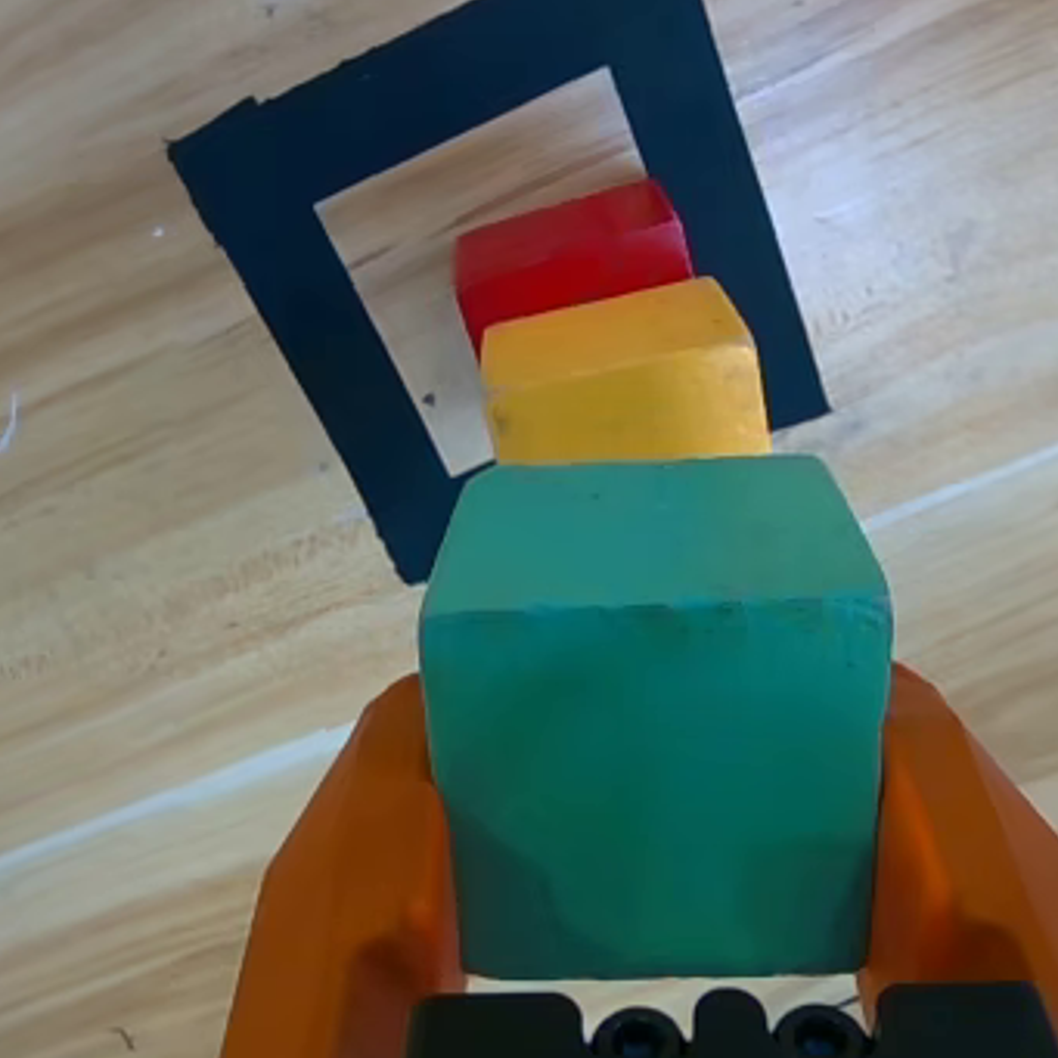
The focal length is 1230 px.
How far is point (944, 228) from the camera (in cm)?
24.7
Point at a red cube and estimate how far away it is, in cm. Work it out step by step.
Position in the image: (569, 255)
Opposite edges: (458, 299), (677, 219)
Apparent size = √((677 - 458)² + (299 - 219)²) = 233 px
True size ≈ 3.9 cm
Depth = focal length · true size / apparent size = 1230 · 3.9 / 233 = 20.6 cm
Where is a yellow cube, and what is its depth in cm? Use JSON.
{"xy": [622, 376], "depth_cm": 17.6}
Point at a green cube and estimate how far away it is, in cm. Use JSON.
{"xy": [653, 727], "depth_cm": 11.5}
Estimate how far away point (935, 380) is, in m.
0.263
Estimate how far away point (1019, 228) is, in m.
0.247
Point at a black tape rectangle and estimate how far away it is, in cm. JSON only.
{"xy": [283, 184], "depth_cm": 23.5}
